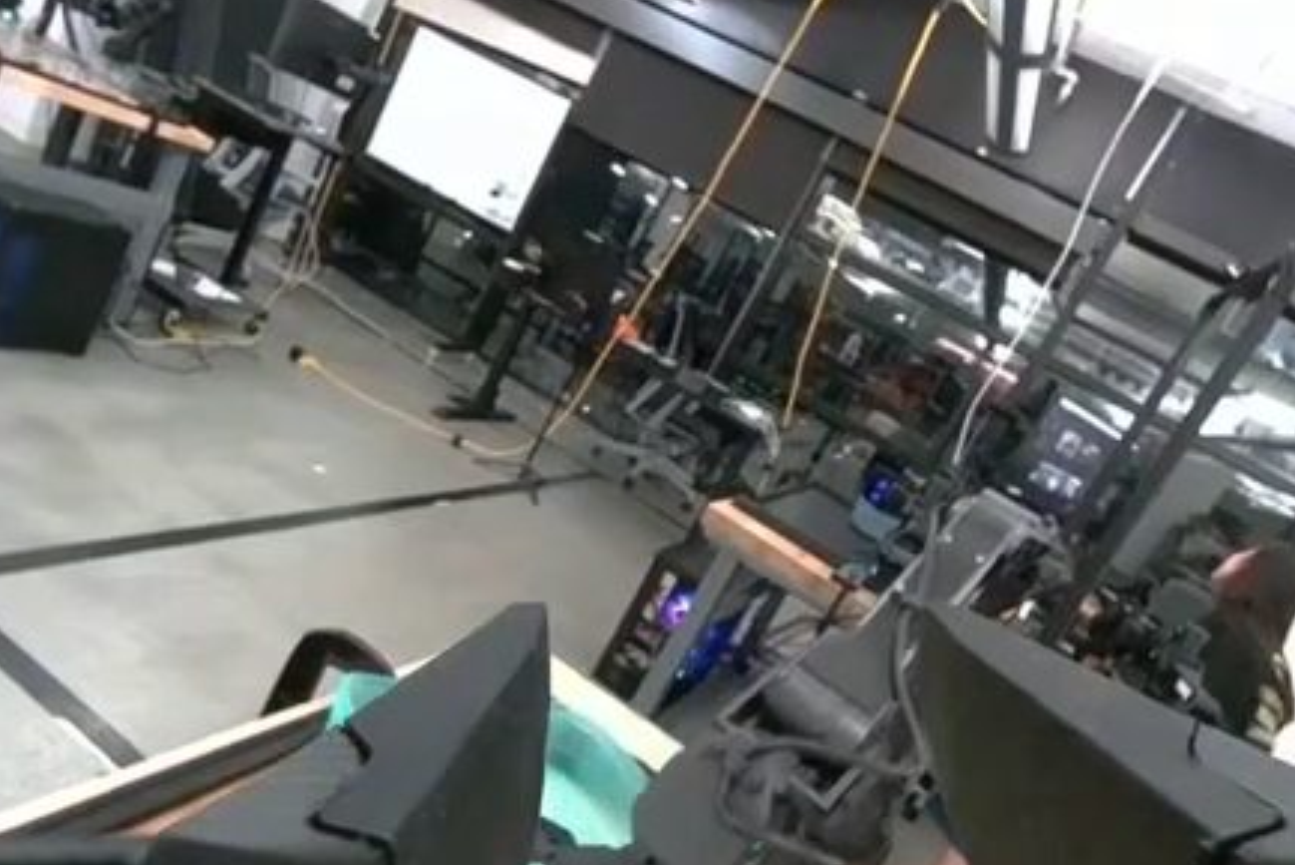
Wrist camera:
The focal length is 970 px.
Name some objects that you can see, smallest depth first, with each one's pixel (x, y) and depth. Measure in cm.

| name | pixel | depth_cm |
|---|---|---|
| wooden workbench | [761, 549] | 207.1 |
| white monitor screen | [456, 121] | 364.7 |
| black computer monitor | [584, 273] | 451.5 |

